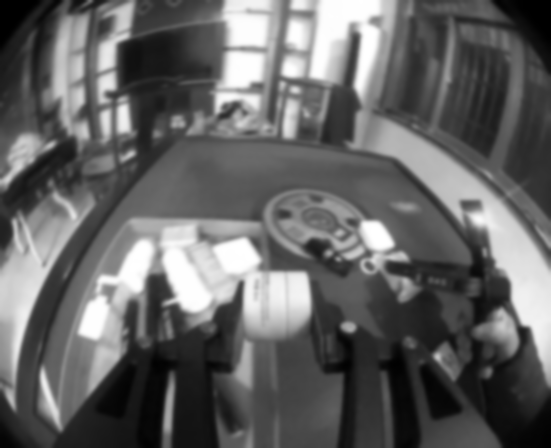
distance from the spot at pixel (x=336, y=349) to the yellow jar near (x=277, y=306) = 37 millimetres
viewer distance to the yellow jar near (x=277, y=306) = 97 millimetres
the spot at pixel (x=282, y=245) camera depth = 310 millimetres
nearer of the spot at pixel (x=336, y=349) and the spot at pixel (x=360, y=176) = the spot at pixel (x=336, y=349)
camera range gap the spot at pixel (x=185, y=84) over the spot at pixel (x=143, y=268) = 1394 millimetres
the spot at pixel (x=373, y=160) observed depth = 673 millimetres
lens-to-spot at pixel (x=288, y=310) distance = 96 millimetres
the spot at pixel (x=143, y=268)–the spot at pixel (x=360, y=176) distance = 542 millimetres
